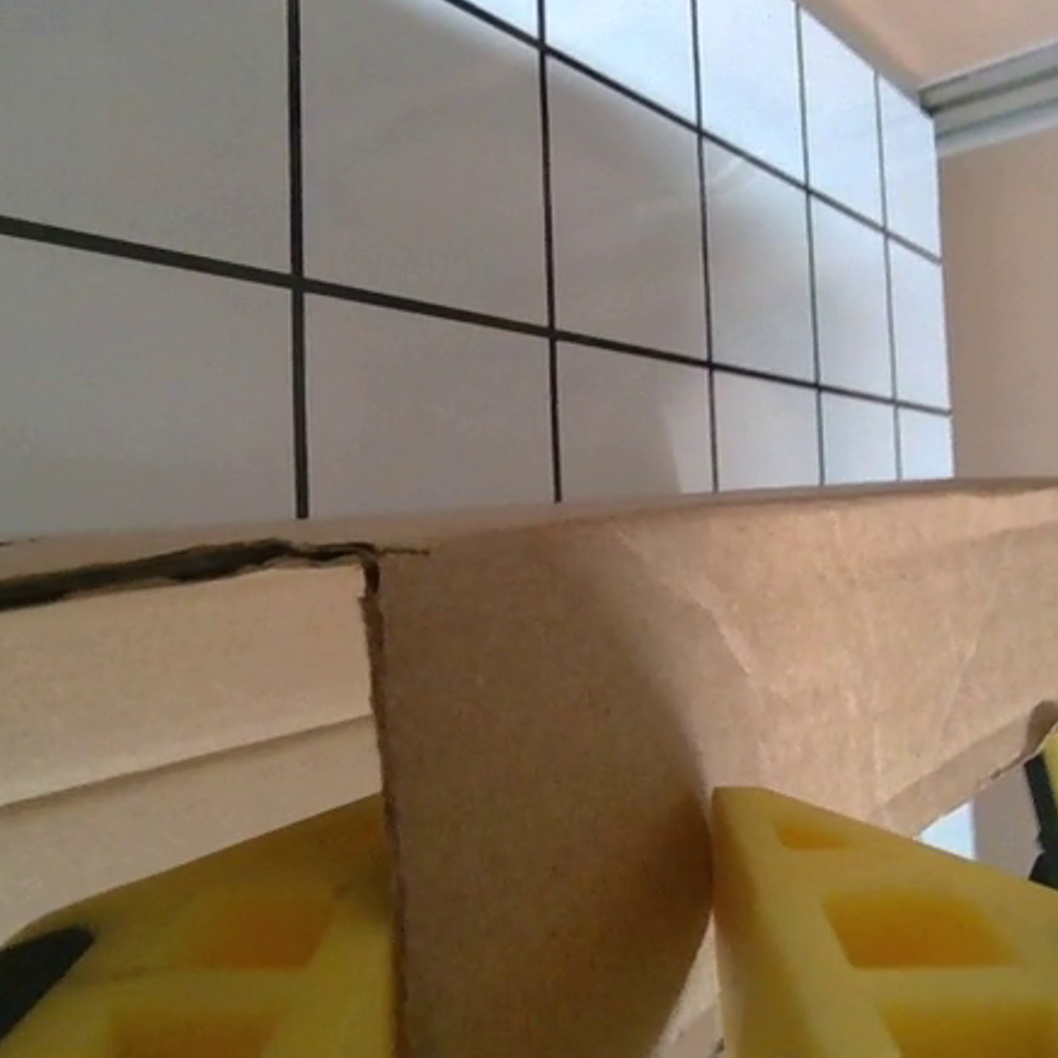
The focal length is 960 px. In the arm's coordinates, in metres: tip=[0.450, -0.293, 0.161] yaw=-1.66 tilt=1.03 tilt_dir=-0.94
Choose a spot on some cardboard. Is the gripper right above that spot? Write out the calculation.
Cardboard: at (42, 725)
Spot straight below the gripper: (581, 831)
Gap right in the image: about 0.010 m, after correcting for the viewing angle (in raw pixels, the point is left of the landing spot)
Gap up in the image: about 0.000 m
Image right, in the arm's axes = (cos(yaw), sin(yaw)) = (cos(-1.66), sin(-1.66)) = (-0.089, -0.996)
Image up, in the arm's axes = (-sin(yaw), cos(yaw)) = (0.996, -0.089)
Move = gap right * image right + gap up * image up = 0.010 * (-0.089, -0.996) + 0.000 * (0.996, -0.089) = (-0.001, -0.010) m
Goal = tip + move = (0.450, -0.293) + (-0.001, -0.010) = (0.449, -0.303) m
Length of the move = sqrt((-0.001)^2 + (-0.010)^2) = 0.010 m
Lined up (within 0.02 m)? 0.010 < 0.02, so yes
